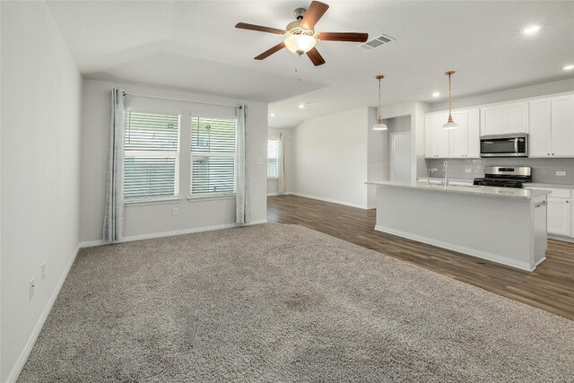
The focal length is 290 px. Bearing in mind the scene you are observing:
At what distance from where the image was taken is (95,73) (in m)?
4.12

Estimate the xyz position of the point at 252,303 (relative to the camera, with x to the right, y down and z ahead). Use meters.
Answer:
(-0.31, 1.01, 2.62)

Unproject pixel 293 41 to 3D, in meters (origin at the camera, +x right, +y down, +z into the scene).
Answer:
(0.06, -1.35, 2.61)

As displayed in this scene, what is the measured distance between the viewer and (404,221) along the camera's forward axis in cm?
502

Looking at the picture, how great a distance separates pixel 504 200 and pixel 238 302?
3470 millimetres

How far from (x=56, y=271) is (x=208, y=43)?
288 cm

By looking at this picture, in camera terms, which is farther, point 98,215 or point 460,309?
point 98,215

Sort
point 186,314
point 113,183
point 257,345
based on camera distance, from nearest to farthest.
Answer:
point 257,345 → point 186,314 → point 113,183

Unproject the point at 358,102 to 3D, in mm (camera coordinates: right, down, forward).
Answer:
(1752, -2182, 7117)

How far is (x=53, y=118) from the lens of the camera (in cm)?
257

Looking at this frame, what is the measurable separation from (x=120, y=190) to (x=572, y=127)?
743 centimetres

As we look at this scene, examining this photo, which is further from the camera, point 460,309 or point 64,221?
point 64,221

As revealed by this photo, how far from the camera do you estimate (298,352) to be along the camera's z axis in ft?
6.31

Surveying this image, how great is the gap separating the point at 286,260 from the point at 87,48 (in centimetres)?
339

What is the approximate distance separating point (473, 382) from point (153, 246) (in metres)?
4.22

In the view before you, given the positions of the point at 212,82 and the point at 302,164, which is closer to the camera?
the point at 212,82

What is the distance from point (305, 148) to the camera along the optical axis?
10.3 metres

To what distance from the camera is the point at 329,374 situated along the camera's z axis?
1720 mm

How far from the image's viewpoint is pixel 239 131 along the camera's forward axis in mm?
5730

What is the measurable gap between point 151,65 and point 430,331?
4.35 m

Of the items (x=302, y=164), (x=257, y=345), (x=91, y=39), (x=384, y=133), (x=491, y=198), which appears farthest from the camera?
(x=302, y=164)

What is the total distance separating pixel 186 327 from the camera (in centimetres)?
223

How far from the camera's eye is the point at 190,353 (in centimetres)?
192
